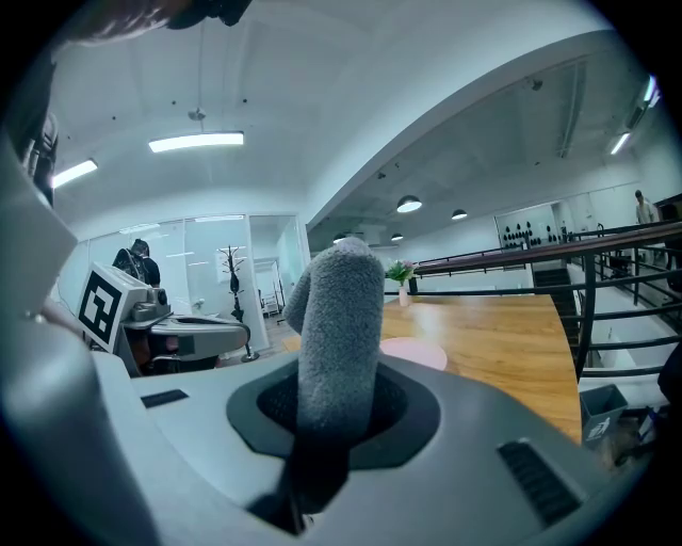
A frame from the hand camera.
Estimate how far from the lens the surface at column 424, row 197 is. Answer: 14.8 ft.
Which one is more in the foreground, the surface at column 310, row 211 or the surface at column 485, row 228? Answer: The surface at column 310, row 211.
Checking: how far is the surface at column 330, row 322 from my camera right now? Answer: 0.2 ft.
Determine whether the surface at column 286, row 180 is located at a distance greater than 4 ft from the camera. Answer: Yes.
what depth is the surface at column 427, row 320 at Answer: 2.3 ft.
Measure the straight-line distance from the surface at column 225, row 218 to the surface at column 427, row 320. Answer: 10.6 ft.
What's the straight distance from the surface at column 330, row 322 over to the surface at column 424, row 197? Answer: 18.6 ft.
Report the depth value at the surface at column 225, row 218. Answer: 8.0 ft.
